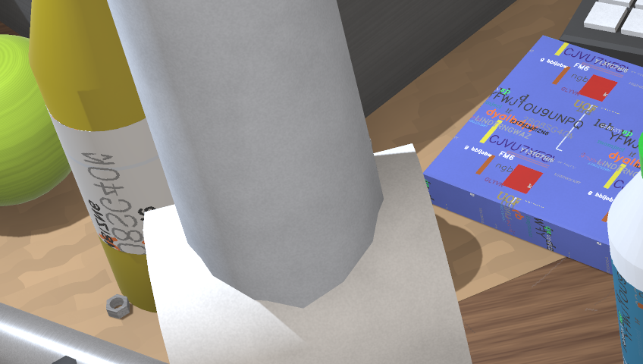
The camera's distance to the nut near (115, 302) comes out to 33 inches.
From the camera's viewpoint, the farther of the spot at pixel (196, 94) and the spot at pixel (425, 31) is the spot at pixel (425, 31).
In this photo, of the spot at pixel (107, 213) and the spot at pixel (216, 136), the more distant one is the spot at pixel (107, 213).
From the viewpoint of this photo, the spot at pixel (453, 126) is 35 inches away.
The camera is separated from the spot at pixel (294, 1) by 21 inches.
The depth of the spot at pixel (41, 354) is 32 inches.
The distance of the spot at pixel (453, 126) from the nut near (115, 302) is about 7 inches.
